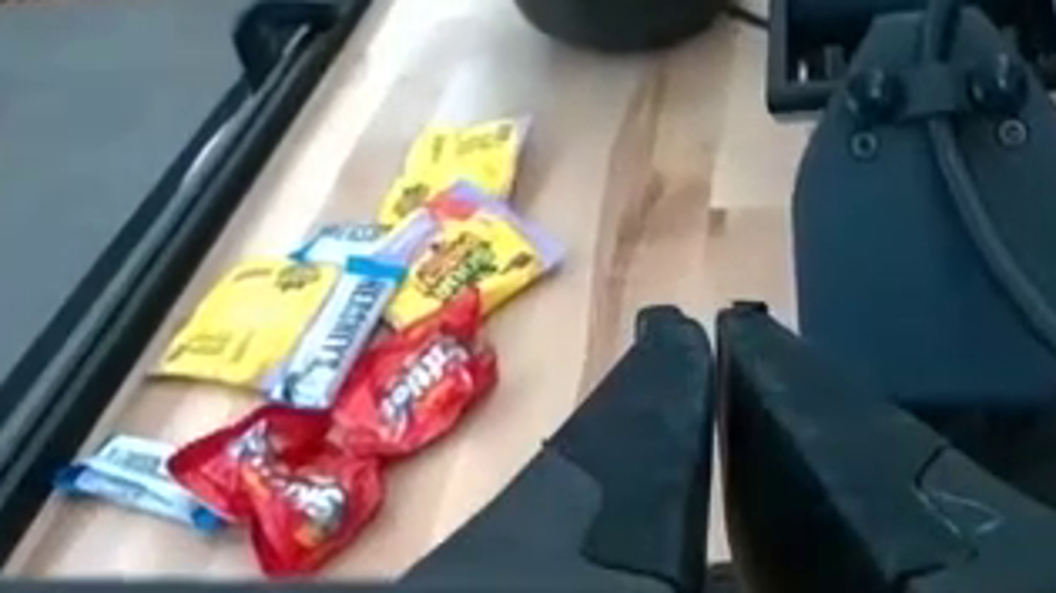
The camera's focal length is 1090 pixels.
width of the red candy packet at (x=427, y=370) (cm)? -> 7.3 cm wide.
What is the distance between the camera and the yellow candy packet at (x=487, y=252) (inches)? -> The camera is 20.4 in from the yellow candy packet at (x=487, y=252).
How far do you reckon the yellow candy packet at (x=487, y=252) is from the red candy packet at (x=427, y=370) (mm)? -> They're about 78 mm apart.
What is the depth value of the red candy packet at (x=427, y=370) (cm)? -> The red candy packet at (x=427, y=370) sits about 45.8 cm away.
